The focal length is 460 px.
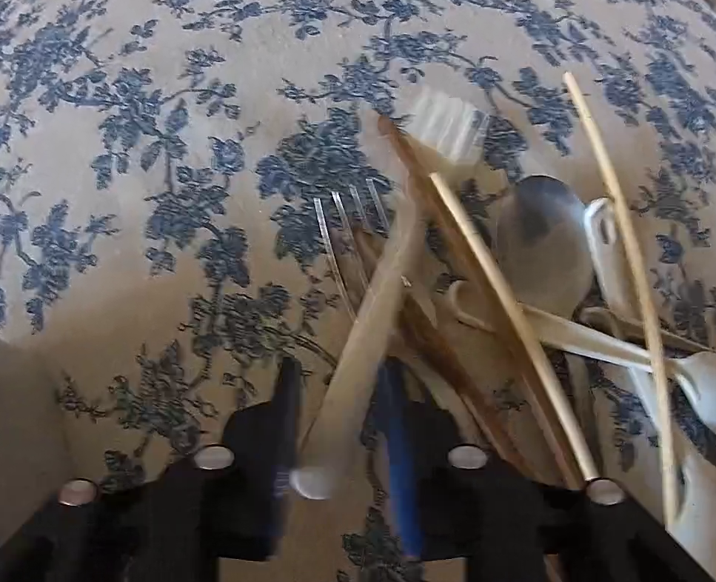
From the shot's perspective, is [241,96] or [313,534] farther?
[241,96]

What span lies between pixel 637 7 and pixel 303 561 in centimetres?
39.3

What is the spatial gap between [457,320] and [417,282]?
1.9cm

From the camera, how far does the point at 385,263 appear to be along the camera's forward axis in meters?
0.151

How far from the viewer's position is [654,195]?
0.583ft

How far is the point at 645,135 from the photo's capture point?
19.2cm

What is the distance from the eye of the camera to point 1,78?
7.66 inches

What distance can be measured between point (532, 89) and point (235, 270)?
6.44 inches

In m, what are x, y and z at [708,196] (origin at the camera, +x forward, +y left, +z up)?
(0.181, -0.182, 0.044)

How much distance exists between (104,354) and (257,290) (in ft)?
0.197

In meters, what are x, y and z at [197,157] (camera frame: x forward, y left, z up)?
(0.173, 0.066, 0.054)

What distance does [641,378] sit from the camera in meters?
0.140

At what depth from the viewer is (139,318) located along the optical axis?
147 mm

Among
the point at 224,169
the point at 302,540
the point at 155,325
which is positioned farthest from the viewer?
the point at 224,169

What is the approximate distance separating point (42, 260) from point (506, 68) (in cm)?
23.3

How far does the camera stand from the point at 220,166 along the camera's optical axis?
172 millimetres

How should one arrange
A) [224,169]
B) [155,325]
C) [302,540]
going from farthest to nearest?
1. [224,169]
2. [155,325]
3. [302,540]

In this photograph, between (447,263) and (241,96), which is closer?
(447,263)

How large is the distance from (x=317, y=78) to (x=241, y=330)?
121mm

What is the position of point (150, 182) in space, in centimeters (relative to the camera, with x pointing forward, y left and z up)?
(16.7, 8.4, 4.3)

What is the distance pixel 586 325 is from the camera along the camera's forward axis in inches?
5.98

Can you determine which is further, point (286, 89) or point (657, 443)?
point (286, 89)

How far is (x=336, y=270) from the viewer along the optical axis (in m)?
0.157
